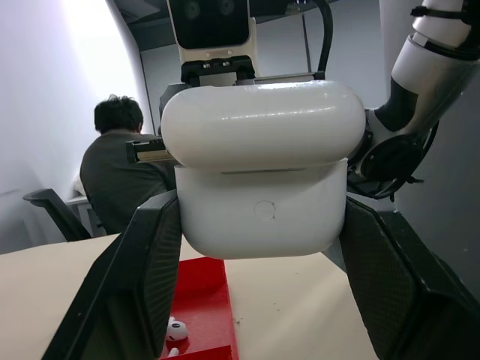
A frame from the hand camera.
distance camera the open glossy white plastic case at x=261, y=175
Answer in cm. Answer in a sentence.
The range from the camera to the open glossy white plastic case at x=261, y=175 is 8.5 centimetres.
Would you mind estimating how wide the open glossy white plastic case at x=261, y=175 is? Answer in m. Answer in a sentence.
Side to side, the width of the open glossy white plastic case at x=261, y=175 is about 0.051 metres.
